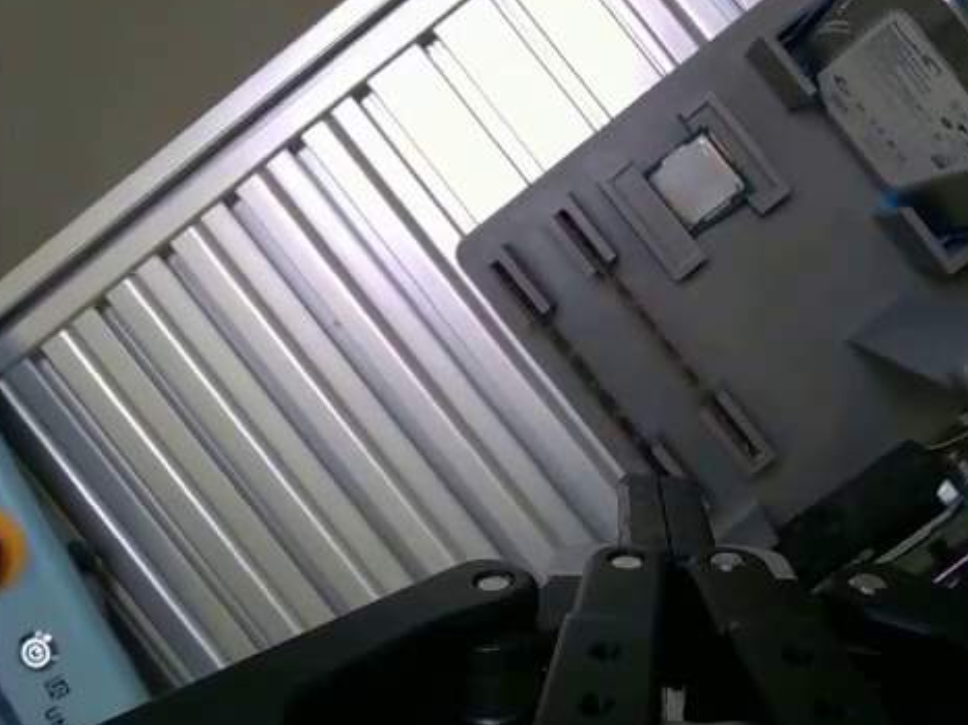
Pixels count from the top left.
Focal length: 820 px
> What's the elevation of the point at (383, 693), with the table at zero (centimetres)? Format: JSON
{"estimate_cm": 28.6}
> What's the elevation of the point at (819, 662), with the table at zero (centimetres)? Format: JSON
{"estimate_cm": 29.3}
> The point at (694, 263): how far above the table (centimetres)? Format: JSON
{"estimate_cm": 1.6}
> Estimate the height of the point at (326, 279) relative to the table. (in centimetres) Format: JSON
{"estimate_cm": 0.0}
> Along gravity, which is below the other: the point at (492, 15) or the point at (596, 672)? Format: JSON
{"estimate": "point at (492, 15)"}
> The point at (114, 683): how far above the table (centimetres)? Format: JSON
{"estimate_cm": 3.7}
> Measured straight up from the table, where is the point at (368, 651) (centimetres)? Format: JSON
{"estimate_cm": 28.8}
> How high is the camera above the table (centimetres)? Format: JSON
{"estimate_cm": 37.6}
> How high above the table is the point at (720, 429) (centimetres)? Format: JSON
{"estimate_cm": 2.3}
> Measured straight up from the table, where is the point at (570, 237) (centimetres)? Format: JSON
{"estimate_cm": 1.9}
